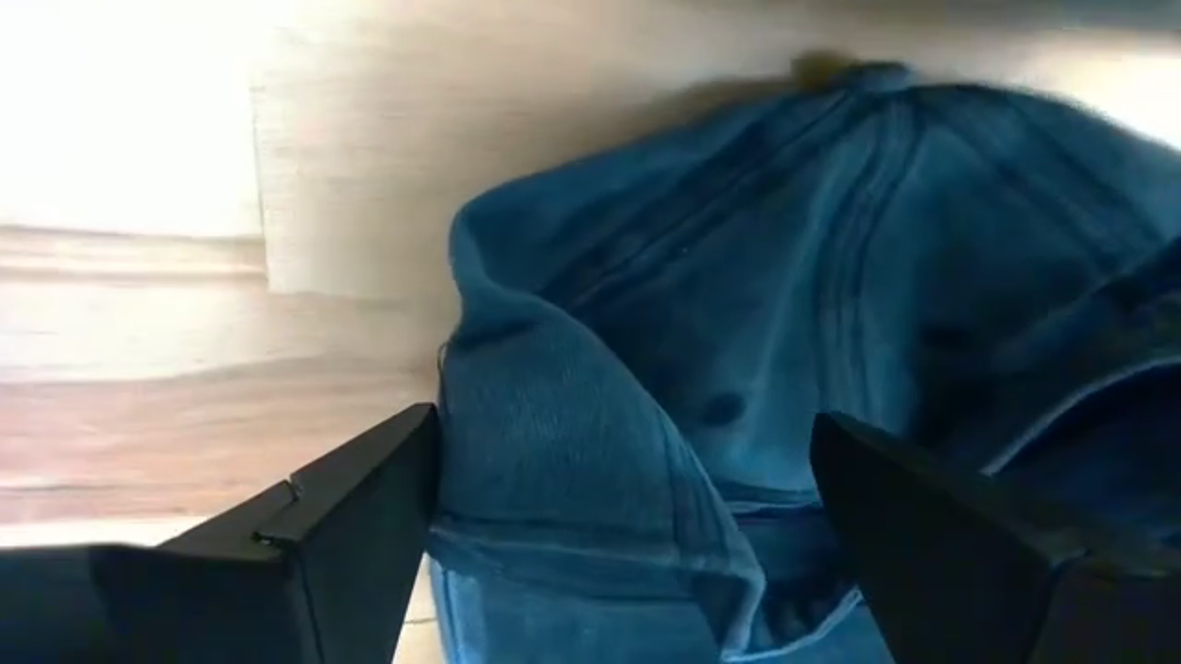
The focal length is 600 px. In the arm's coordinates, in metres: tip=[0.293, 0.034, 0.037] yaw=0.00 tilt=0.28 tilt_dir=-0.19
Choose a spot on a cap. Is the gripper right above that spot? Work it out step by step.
Cap: pixel (609, 460)
Spot straight below the gripper: (650, 441)
Gap right in the picture ~ -0.009 m
Gap up in the picture ~ 0.001 m
Picture right, in the arm's axes = (cos(yaw), sin(yaw)) = (cos(0.00), sin(0.00)) = (1.000, 0.000)
Picture up, in the arm's axes = (-sin(yaw), cos(yaw)) = (0.000, 1.000)
Move = gap right * picture right + gap up * picture up = -0.009 * (1.000, 0.000) + 0.001 * (0.000, 1.000) = (-0.009, 0.001) m
Goal = tip + move = (0.293, 0.034) + (-0.009, 0.001) = (0.284, 0.035) m
Length of the move = sqrt((-0.009)**2 + 0.001**2) = 0.009 m
Lined up (within 0.02 m)? 0.009 < 0.02, so yes
